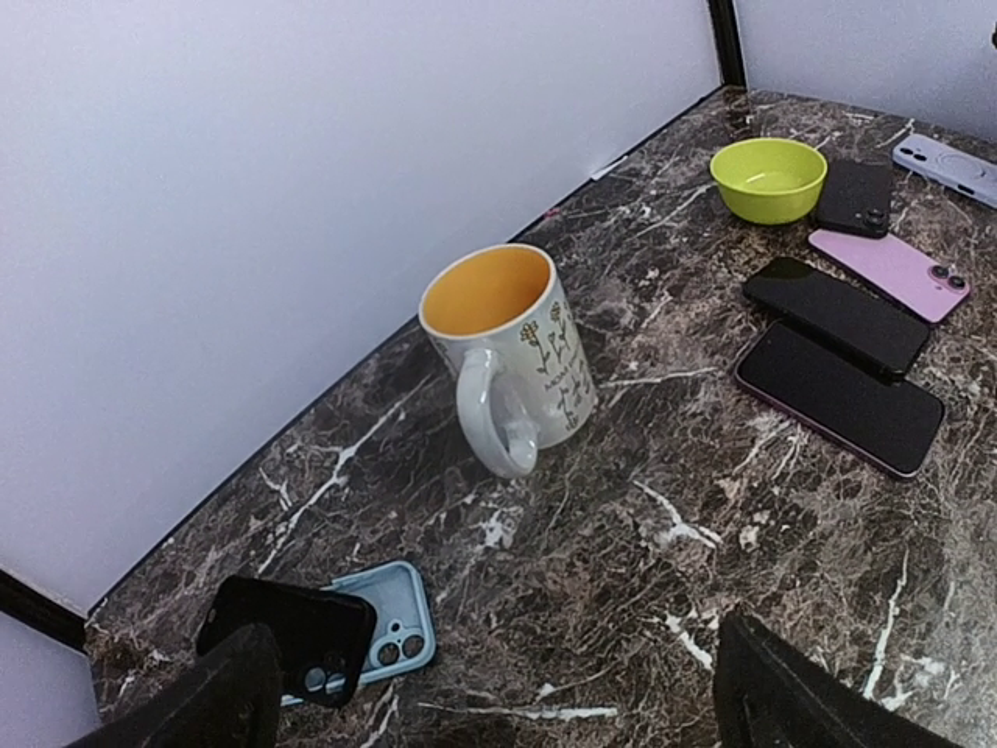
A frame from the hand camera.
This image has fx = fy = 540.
From the mug seen at (493, 299) to the light blue case seen at (393, 588) it is 20 cm.
The depth at the pink phone is 34 cm.
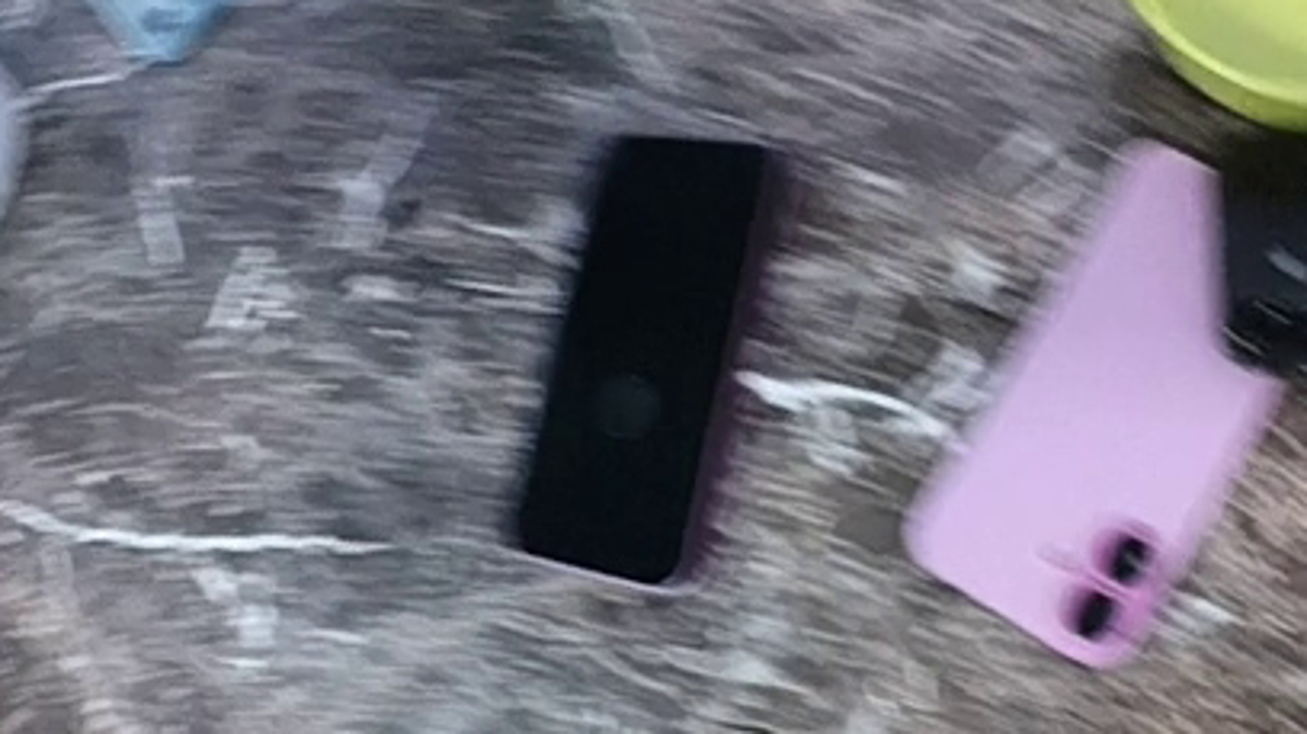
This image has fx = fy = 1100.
From the black phone seen at (680, 213) to the pink phone seen at (1081, 495) it is 16 cm.
The depth at the pink phone seen at (1081, 495) is 30 cm.
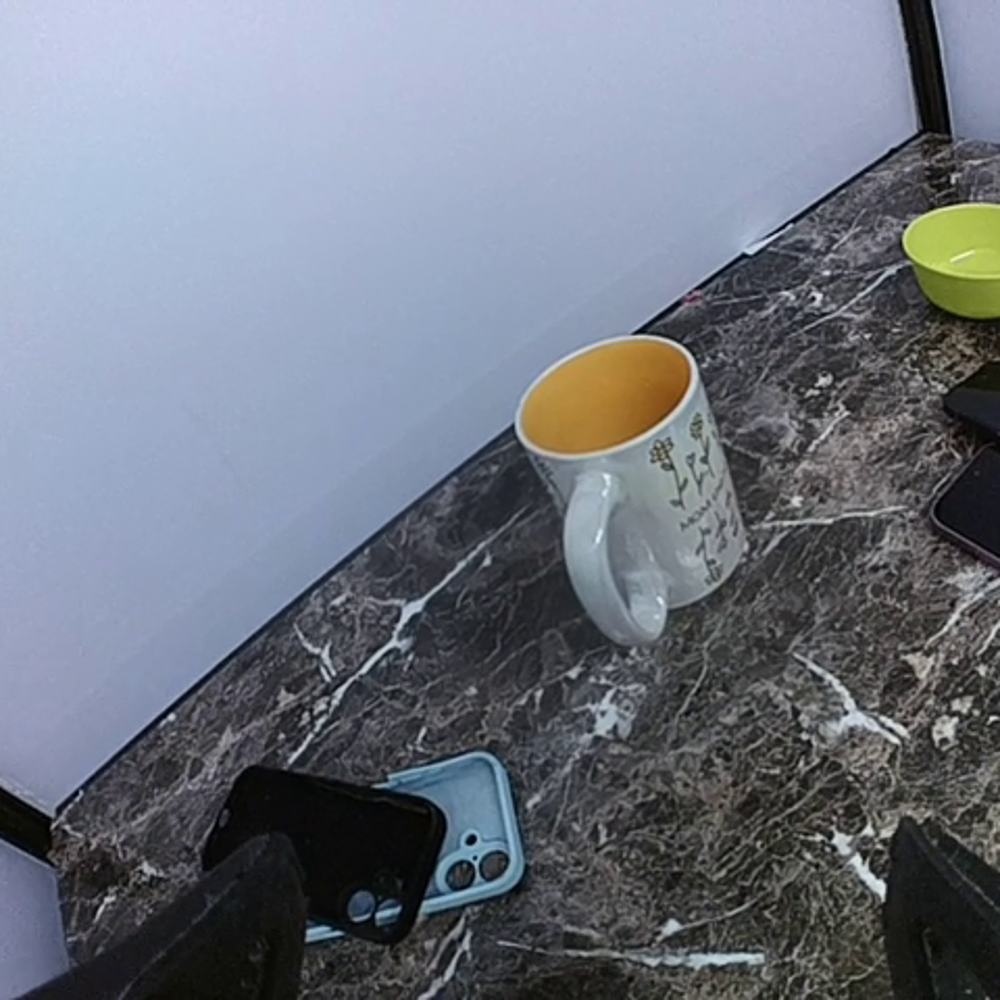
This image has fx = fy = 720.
From the mug seen at (621, 390) to the light blue case seen at (467, 786) it is 21 cm.
The depth at the mug is 36 cm.
